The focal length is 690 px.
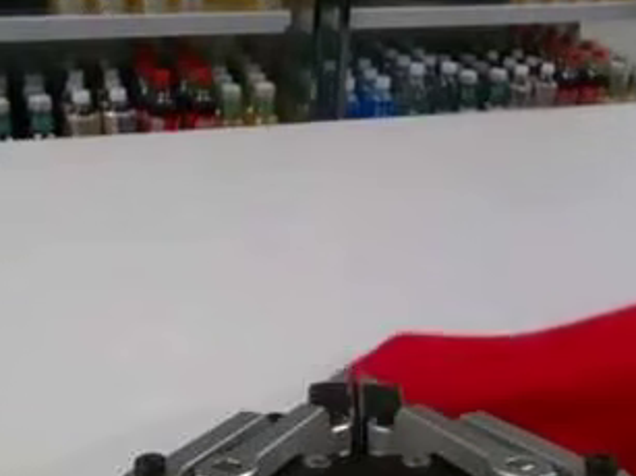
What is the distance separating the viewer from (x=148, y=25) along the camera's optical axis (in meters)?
1.215

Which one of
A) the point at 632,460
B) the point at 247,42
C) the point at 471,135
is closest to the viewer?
the point at 632,460

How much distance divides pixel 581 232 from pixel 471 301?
0.118 meters

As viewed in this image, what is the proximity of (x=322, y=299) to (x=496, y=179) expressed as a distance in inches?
7.98

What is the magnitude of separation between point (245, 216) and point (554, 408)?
8.65 inches

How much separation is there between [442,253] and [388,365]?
12.9 cm

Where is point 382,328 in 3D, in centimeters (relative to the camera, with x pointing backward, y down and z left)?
(-32.8, 4.3, -3.1)

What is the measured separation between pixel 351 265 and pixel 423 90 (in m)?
1.200

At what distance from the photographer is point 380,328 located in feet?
1.076

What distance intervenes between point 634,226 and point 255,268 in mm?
247

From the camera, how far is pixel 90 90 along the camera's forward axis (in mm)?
1328

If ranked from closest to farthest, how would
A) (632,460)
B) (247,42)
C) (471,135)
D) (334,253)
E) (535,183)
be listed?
(632,460) → (334,253) → (535,183) → (471,135) → (247,42)

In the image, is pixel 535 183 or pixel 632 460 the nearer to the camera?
pixel 632 460

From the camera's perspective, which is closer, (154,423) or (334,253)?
(154,423)

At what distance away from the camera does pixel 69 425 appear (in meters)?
0.262

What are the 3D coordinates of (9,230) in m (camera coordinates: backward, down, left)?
(-0.383, -0.004, 0.175)

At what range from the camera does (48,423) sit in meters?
0.261

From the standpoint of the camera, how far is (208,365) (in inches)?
11.68

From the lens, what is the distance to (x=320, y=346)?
0.313 m

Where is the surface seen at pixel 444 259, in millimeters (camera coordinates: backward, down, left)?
(-386, 12, -71)

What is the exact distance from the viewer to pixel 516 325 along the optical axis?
13.26 inches

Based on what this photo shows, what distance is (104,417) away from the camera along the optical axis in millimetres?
266

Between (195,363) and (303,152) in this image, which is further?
(303,152)
